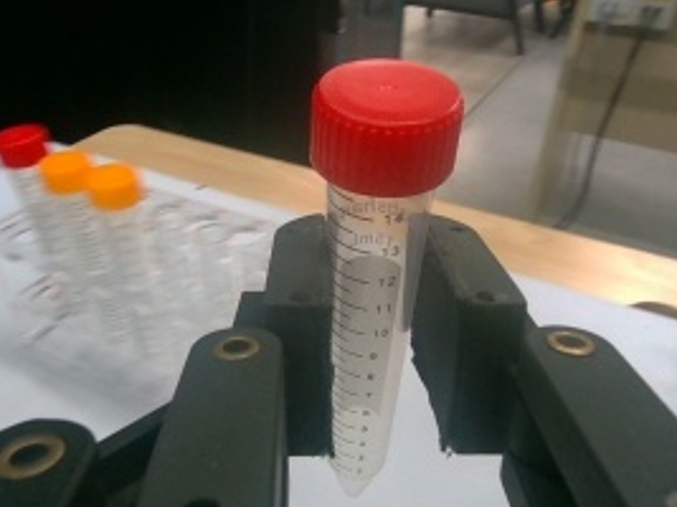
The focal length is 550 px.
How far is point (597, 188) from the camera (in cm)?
184.5
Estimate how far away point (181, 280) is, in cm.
24.4
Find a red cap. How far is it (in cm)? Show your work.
Pixel: (386, 122)
Opposite edges: (312, 118), (458, 137)
Size in the image = sqrt((458 - 312)^2 + (137 - 118)^2) = 147 px
Actual size: about 1.9 cm
Depth = focal length * actual size / size in the image = 550 * 1.9 / 147 = 7.1 cm
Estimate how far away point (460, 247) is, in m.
0.092
